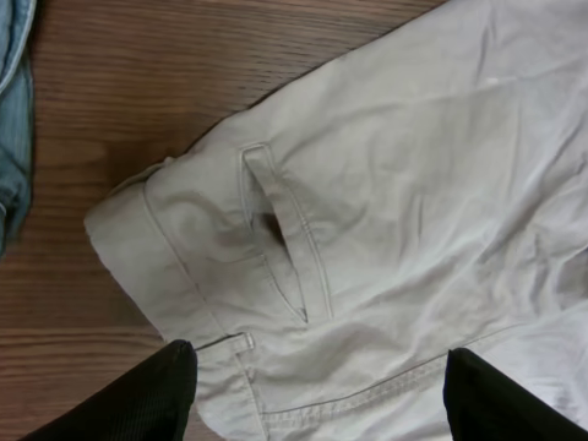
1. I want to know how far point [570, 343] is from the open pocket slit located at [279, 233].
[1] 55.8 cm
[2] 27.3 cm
2
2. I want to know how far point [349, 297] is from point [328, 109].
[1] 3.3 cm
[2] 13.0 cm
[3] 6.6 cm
2
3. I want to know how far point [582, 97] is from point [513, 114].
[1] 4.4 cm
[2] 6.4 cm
2
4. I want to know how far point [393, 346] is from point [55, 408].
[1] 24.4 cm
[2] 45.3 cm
1
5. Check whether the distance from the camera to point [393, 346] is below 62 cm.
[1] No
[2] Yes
2
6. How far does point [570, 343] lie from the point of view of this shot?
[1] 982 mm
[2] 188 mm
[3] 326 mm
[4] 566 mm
3
